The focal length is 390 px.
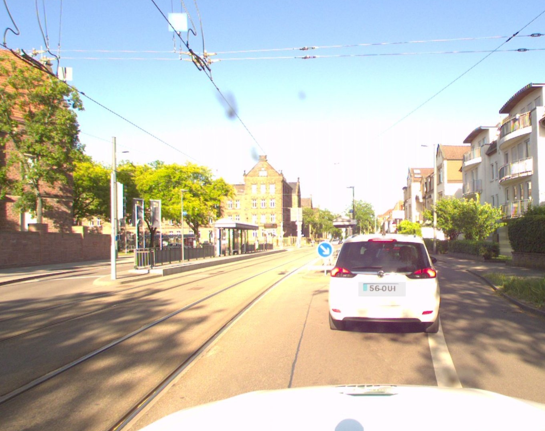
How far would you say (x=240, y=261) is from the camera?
3066cm

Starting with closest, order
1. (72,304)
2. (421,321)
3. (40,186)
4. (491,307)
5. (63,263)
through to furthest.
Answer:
(421,321), (491,307), (72,304), (63,263), (40,186)

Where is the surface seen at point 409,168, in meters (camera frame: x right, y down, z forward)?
(24.65, -8.33, 65.83)

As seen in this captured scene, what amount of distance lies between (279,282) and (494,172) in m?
25.2

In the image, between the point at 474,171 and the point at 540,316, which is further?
the point at 474,171

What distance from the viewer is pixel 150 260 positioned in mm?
21874

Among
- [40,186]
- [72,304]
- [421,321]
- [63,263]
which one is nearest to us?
[421,321]

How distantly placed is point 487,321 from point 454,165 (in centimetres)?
4480

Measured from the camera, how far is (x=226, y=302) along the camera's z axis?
33.7ft

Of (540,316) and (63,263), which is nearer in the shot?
(540,316)

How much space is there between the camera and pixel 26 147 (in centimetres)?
3729

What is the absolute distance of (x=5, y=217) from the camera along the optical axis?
40299 millimetres

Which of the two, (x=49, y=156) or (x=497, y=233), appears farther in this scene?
(x=49, y=156)

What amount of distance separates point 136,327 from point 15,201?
127 feet

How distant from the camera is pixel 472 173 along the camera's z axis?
34763mm

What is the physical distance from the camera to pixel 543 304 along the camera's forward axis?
717 centimetres

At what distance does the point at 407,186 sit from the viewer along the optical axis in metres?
67.8

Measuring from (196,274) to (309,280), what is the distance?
6.86 meters

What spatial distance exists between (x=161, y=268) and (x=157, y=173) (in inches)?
1550

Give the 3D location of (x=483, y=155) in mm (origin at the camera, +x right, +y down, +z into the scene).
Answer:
(18797, -5365, 31639)

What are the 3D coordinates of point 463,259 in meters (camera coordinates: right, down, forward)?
(12.41, 2.79, 23.10)

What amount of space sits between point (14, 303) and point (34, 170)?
26.5 meters

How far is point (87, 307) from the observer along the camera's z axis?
10.7m
